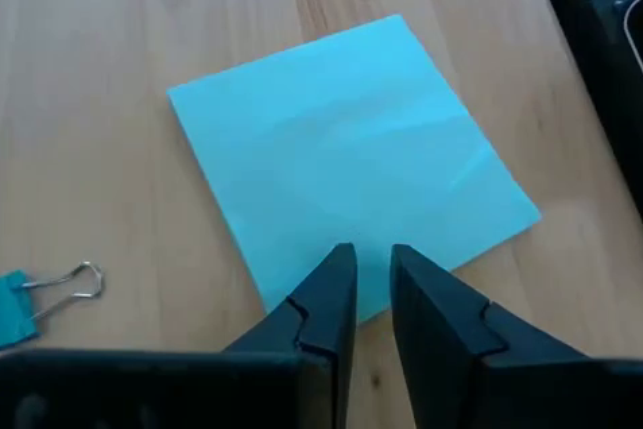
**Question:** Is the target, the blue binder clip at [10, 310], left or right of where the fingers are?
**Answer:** Left.

